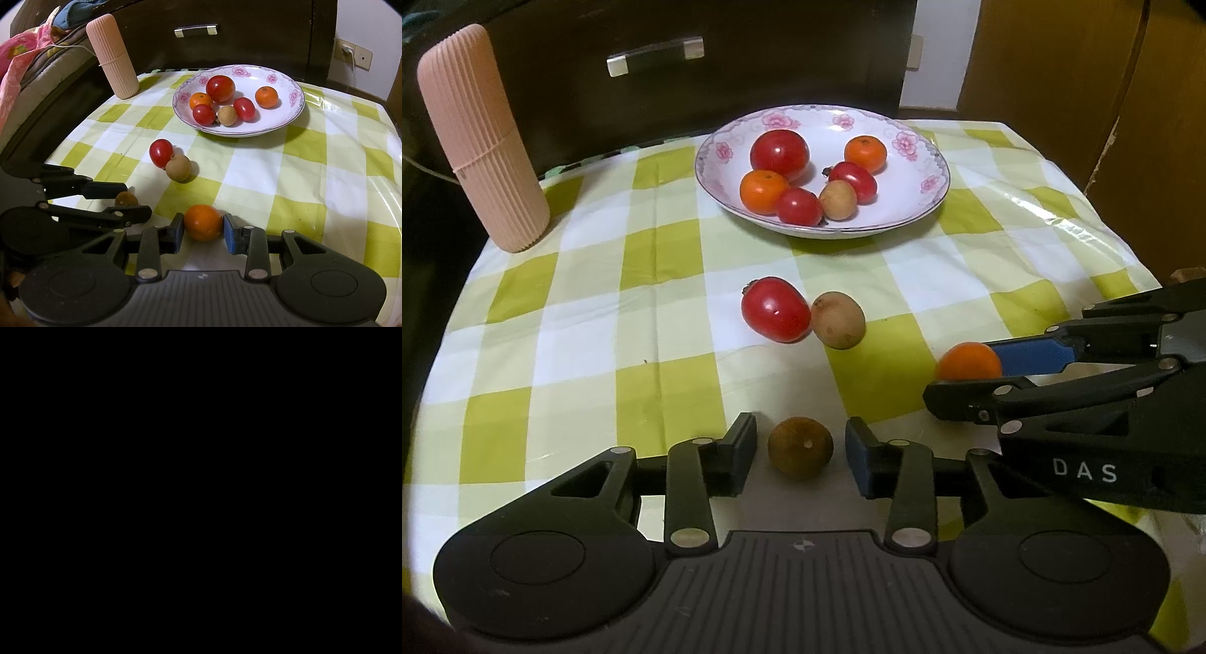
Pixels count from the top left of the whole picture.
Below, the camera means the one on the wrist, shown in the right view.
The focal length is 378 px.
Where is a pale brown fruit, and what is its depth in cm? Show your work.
Location: (837, 320)
Edge pixels: (837, 291), (839, 349)
Apparent span = sqrt((839 - 837)**2 + (349 - 291)**2) = 58 px
True span ~ 2.9 cm
Depth = focal length * true span / apparent span = 378 * 2.9 / 58 = 18.9 cm
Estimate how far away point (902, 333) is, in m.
0.20
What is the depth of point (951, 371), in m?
0.16
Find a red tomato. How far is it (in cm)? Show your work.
Location: (775, 309)
Edge pixels: (750, 282), (801, 340)
Apparent span = sqrt((801 - 750)**2 + (340 - 282)**2) = 77 px
True span ~ 3.8 cm
Depth = focal length * true span / apparent span = 378 * 3.8 / 77 = 18.7 cm
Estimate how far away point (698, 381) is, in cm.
18.4
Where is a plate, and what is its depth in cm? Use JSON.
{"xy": [904, 222], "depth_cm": 20.4}
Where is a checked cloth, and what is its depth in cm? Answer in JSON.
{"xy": [654, 312], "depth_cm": 20.7}
